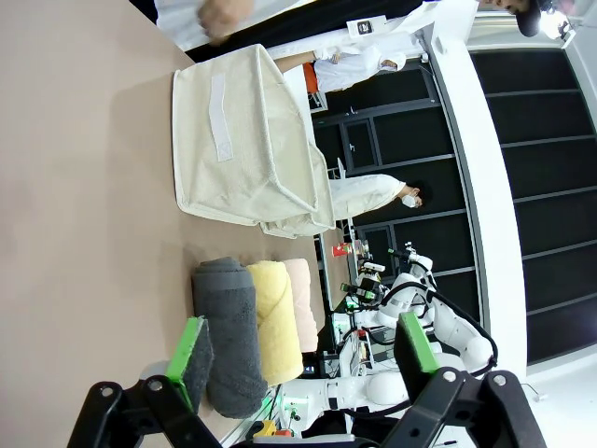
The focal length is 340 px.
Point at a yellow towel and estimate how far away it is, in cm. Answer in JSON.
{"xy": [276, 324], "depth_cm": 56.2}
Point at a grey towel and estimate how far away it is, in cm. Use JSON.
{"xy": [225, 298], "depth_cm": 39.4}
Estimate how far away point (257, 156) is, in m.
0.41
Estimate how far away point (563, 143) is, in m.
3.59
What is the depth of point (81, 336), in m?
0.23
